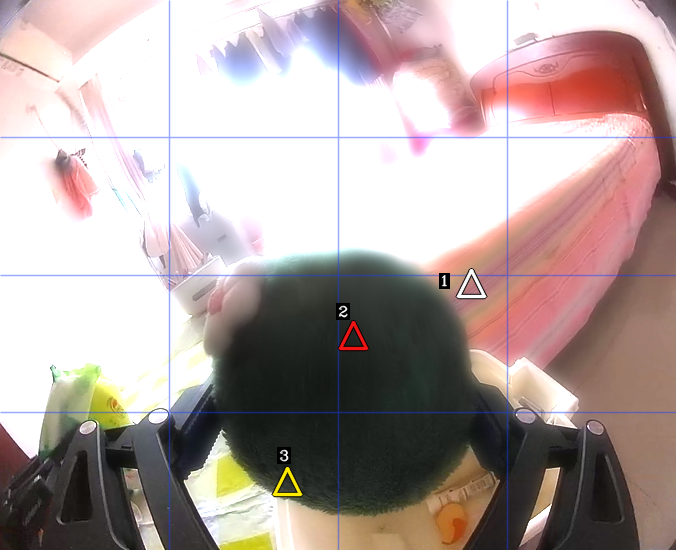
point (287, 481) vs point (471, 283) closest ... Point (287, 481).
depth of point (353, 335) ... 7cm.
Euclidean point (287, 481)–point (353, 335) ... 5cm.
